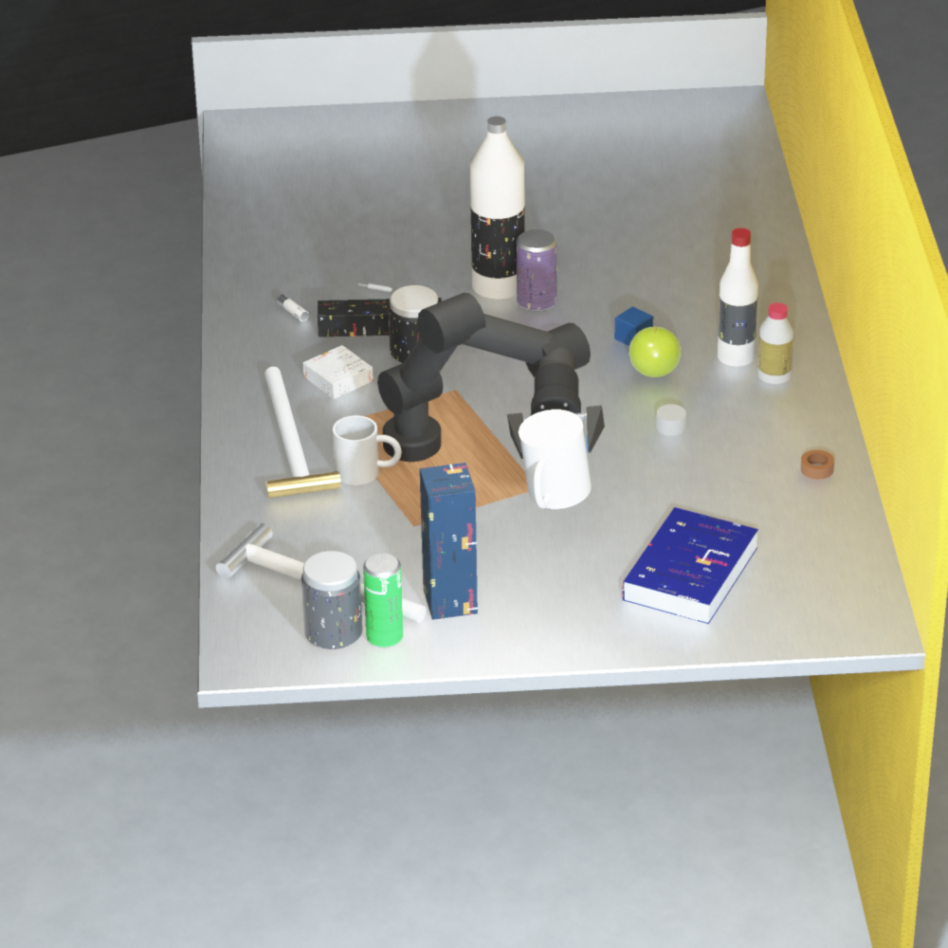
### What's the camera's distance to the block @ (630,324)?
The camera is separated from the block @ (630,324) by 5.04 m.

### What's the camera's distance to the mug @ (555,459)?
The camera is separated from the mug @ (555,459) by 4.42 m.

### What's the camera's distance to the cylinder @ (670,420)?
The camera is separated from the cylinder @ (670,420) by 4.85 m.

